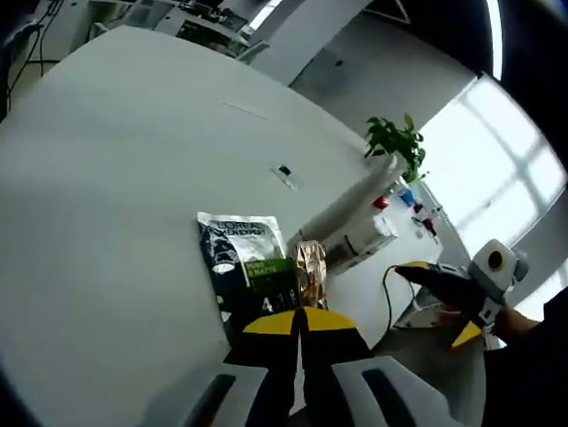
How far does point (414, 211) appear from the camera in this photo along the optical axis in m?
1.287

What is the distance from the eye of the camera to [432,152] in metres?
1.999

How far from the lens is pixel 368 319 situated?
0.299 metres

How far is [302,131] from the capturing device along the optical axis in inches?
26.08

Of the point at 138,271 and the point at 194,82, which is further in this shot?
the point at 194,82

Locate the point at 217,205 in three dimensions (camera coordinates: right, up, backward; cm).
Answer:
(-8.4, 1.0, -25.7)

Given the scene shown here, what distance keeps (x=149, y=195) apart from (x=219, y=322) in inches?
5.99

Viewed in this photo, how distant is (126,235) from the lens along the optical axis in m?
0.161

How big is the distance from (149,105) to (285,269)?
0.347 m

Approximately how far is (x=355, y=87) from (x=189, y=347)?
338.2 centimetres

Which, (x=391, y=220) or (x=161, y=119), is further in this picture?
(x=391, y=220)

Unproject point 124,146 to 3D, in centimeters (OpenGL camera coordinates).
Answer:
(-20.7, 8.6, -20.8)

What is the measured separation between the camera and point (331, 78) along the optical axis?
113.81 inches

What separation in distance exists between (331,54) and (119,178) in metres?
3.942

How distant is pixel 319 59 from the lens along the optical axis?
3028mm

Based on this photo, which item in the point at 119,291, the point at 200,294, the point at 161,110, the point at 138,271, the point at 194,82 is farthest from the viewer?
the point at 194,82

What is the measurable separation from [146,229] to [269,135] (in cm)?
37.6

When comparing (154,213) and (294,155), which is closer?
(154,213)

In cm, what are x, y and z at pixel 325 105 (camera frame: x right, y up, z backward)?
(64.6, 168.8, -299.0)

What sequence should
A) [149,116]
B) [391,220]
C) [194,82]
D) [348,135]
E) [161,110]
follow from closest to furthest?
[149,116] → [161,110] → [194,82] → [391,220] → [348,135]

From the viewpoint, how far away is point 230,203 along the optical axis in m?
0.274

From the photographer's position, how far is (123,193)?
180mm

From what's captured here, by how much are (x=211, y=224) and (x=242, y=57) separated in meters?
1.855
